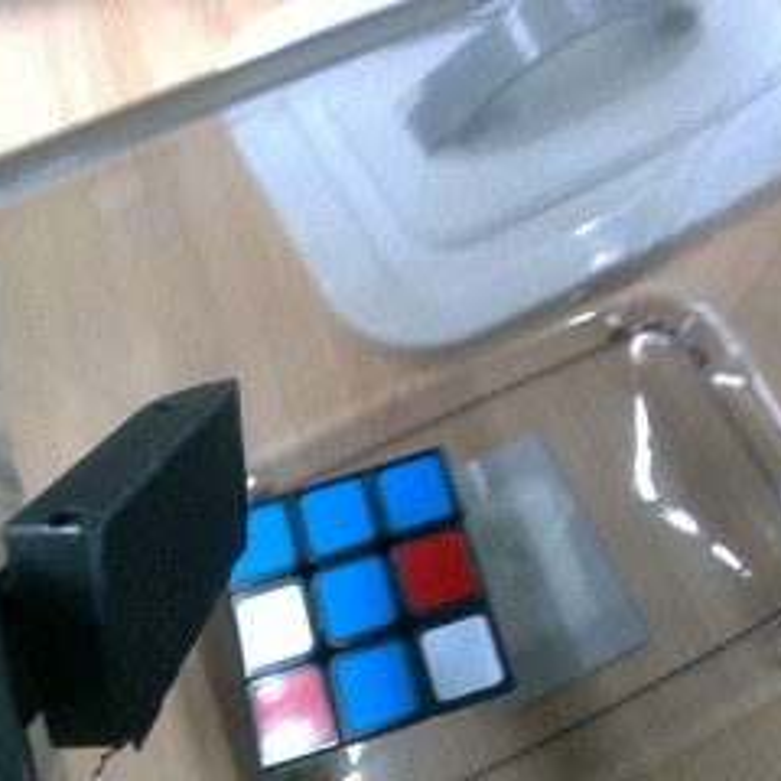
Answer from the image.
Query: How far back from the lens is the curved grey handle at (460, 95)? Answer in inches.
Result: 11.0
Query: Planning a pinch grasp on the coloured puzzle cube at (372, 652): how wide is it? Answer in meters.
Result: 0.053
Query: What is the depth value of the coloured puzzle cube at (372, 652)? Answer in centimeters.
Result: 15.0
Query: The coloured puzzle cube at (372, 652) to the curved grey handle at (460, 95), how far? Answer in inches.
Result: 8.5
